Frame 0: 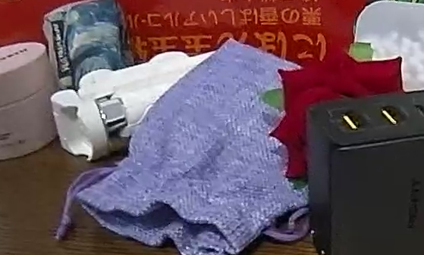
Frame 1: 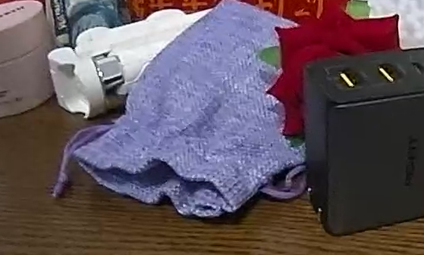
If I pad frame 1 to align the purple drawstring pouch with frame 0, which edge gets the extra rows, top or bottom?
top

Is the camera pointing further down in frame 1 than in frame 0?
yes

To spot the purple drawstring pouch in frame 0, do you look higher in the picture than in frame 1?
no

